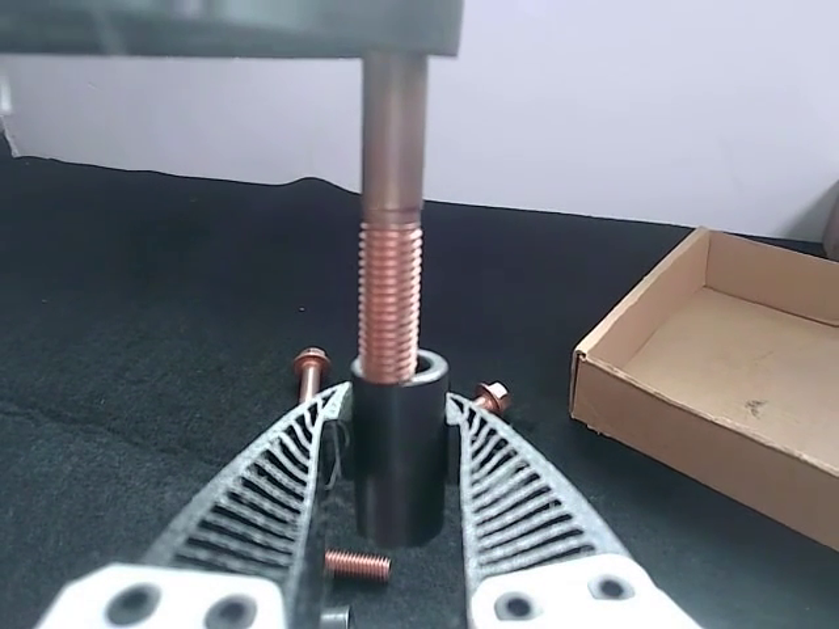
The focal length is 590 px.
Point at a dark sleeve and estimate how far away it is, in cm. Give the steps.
Pixel: (400, 459)
Edge pixels: (350, 451), (446, 451)
Size in pixels = 446 − 350 = 96 px
Physical size ≈ 1.9 cm
Distance = focal length × physical size / size in pixels = 590 × 1.9 / 96 = 11.7 cm
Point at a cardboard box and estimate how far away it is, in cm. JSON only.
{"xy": [734, 380], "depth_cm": 29.5}
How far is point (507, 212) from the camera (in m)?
0.484
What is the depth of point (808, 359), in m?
0.304
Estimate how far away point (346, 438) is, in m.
0.119
